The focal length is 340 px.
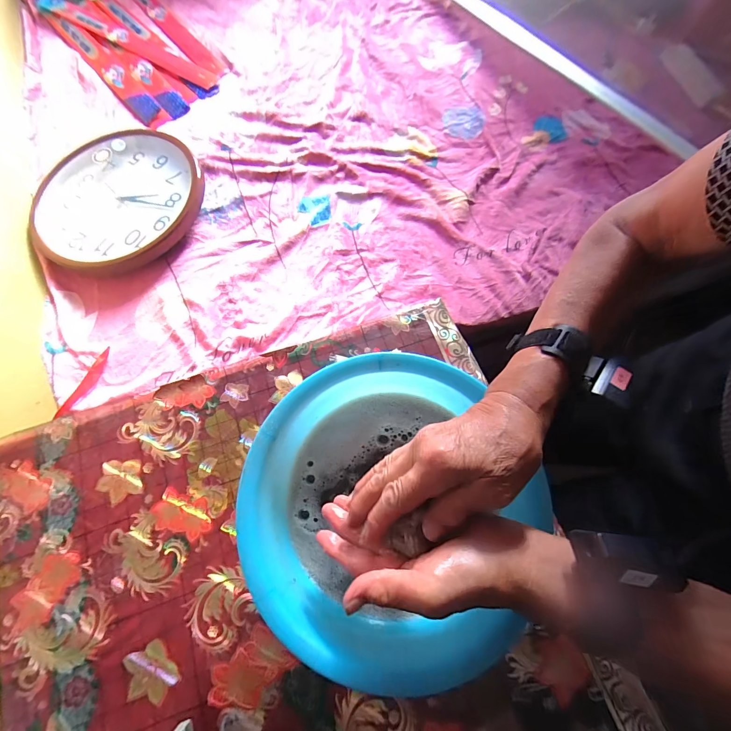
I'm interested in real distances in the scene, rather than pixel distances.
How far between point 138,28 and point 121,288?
72.7 cm

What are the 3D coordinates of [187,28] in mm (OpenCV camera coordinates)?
(-442, -835, 852)

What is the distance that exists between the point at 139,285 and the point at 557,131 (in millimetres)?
925

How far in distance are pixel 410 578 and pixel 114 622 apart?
368 millimetres

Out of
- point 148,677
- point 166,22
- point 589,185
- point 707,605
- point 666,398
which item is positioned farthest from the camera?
point 166,22

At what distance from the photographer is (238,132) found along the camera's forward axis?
2.415ft

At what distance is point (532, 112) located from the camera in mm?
769

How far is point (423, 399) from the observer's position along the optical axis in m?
0.434

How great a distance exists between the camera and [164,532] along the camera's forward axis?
417mm

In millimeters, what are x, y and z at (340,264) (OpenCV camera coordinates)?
(-47, -186, 634)

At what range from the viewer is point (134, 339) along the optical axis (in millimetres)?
596

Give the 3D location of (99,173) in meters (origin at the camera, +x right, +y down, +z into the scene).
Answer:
(-0.540, -0.390, 0.699)

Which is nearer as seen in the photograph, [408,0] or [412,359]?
[412,359]

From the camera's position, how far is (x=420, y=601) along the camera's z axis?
0.235 metres

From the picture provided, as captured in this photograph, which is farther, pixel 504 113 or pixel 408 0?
pixel 408 0

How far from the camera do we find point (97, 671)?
0.371 metres

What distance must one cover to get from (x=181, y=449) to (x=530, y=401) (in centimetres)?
42.0

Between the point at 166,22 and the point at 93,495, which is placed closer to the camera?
the point at 93,495

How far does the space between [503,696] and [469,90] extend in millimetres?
1080

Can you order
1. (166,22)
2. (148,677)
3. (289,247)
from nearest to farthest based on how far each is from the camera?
(148,677) < (289,247) < (166,22)

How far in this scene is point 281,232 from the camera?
66.7cm

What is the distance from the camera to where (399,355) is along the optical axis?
38.6cm

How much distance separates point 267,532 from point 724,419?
463 millimetres
